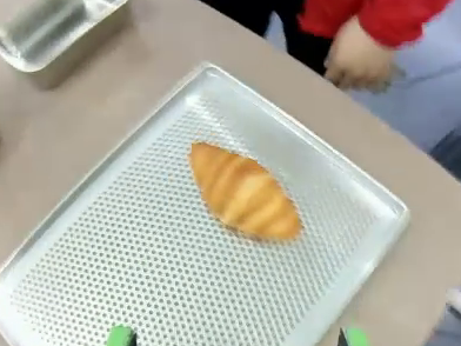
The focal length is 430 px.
How long is it, the bread located at column 246, row 193?
14.5 centimeters
In the actual world, the tray located at column 156, row 304 is how far from the bread located at column 246, row 193?
14.7 centimeters
How far off is the bread located at column 246, row 193 from whoever took this picture?
42.1 centimeters
To grasp the bread located at column 246, row 193, what opening width is needed?
7.0 centimeters
